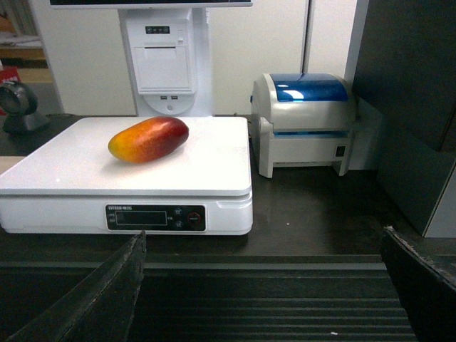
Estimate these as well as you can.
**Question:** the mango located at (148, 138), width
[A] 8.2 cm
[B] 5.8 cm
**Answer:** B

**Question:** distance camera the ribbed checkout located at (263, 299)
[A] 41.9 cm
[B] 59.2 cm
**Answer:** A

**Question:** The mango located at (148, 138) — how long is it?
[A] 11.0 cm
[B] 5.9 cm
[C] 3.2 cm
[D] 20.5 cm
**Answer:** A

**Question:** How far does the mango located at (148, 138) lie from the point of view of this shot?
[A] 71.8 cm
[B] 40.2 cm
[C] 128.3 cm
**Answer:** B

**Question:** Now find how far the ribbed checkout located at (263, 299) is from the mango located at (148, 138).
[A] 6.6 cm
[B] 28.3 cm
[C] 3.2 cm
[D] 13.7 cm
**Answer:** B

